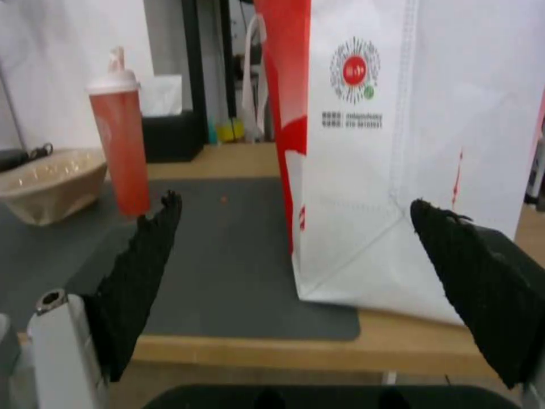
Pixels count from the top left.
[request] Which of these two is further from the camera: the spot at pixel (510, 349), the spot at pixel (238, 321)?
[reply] the spot at pixel (238, 321)
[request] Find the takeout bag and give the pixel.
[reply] (420, 147)
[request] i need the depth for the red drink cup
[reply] 19 inches
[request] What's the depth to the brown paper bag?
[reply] brown paper bag not visible
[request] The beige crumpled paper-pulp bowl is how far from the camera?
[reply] 18 inches
